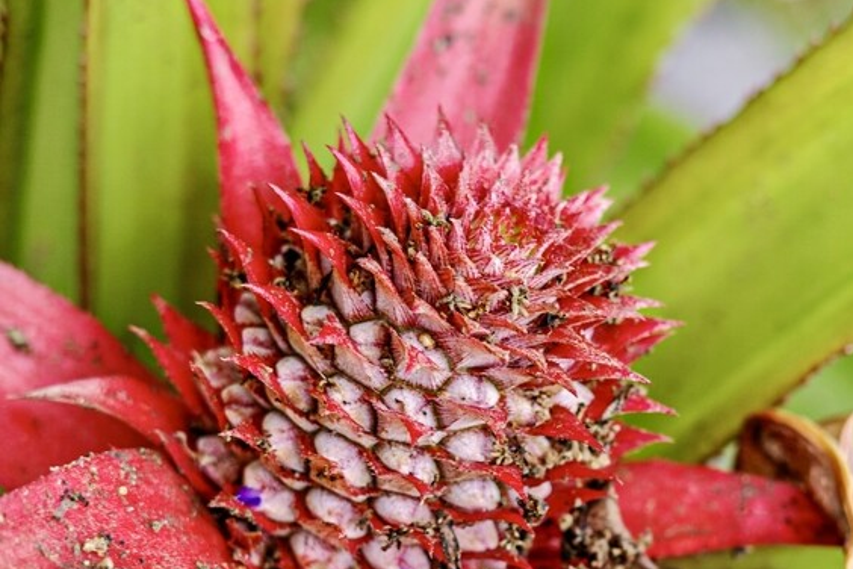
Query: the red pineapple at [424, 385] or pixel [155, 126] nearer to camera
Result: red pineapple at [424, 385]
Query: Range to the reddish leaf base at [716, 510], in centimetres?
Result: 39
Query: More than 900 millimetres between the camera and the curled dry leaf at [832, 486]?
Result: Nope
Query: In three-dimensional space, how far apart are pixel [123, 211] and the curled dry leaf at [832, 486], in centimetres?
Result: 15
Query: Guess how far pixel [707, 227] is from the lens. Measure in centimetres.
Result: 43
